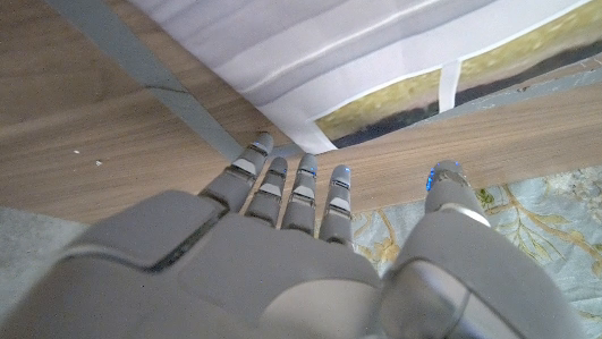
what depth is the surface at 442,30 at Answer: 11.1 centimeters
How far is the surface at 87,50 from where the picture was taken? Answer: 12.3 centimeters
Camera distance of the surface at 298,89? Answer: 13.5 centimeters
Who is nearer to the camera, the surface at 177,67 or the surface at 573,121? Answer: The surface at 177,67
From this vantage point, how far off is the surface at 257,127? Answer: 18.2 centimeters
